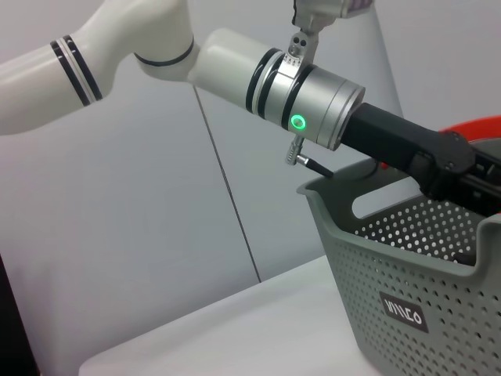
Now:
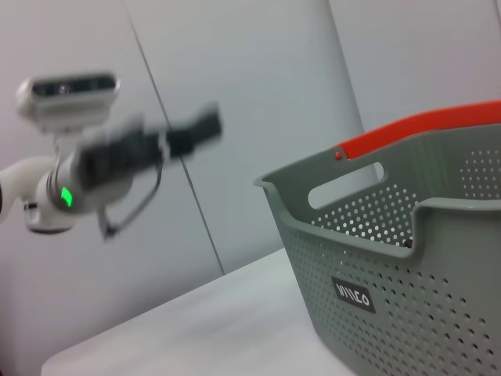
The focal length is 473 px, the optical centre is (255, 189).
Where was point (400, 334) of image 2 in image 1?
[455, 356]
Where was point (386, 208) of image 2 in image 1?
[434, 219]
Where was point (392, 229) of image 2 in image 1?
[440, 242]
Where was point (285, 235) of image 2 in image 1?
[328, 246]
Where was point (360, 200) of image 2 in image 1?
[407, 210]
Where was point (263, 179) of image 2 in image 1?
[306, 187]
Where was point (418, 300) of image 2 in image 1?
[478, 322]
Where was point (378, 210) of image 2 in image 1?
[426, 221]
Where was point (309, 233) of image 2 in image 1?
[356, 245]
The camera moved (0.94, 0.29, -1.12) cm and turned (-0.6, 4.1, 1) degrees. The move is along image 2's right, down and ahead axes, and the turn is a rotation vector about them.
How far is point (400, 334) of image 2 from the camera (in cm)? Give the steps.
In image 1: (455, 356)
Lens distortion: small
With the camera's turn undone = (455, 356) rotated by (0.6, -4.1, -1) degrees = (418, 343)
Parallax in x = 418 - 400 = 18 px
Pixels from centre = 418 - 255 = 163 px
Depth = (focal length * move right - pixels from centre * move ahead) / parallax = (473 * 0.94 - 163 * (-1.12)) / 18 = (444.62 - (-182.56)) / 18 = 627.18 / 18 = 34.8 cm
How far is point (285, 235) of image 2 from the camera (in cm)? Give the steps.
In image 1: (328, 246)
Lens distortion: small
With the camera's turn undone = (328, 246) rotated by (0.6, -4.1, -1) degrees = (295, 240)
Parallax in x = 295 - 285 = 10 px
Pixels from centre = 295 - 255 = 40 px
Depth = (focal length * move right - pixels from centre * move ahead) / parallax = (473 * 0.94 - 40 * (-1.12)) / 10 = (444.62 - (-44.8)) / 10 = 489.42 / 10 = 48.9 cm
